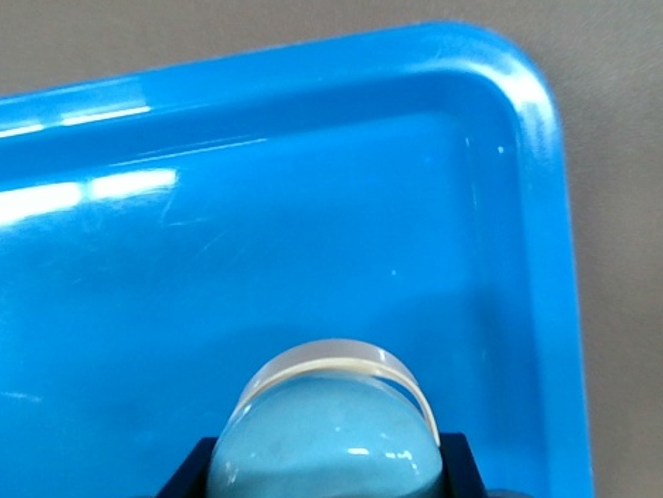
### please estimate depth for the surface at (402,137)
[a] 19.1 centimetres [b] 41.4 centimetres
a

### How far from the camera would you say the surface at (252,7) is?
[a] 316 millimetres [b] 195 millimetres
b

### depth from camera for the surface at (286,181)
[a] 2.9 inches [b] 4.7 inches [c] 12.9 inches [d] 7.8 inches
d

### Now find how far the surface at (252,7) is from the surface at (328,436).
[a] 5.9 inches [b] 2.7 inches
a

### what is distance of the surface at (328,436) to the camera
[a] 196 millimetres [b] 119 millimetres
b

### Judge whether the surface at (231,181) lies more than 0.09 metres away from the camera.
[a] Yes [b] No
a

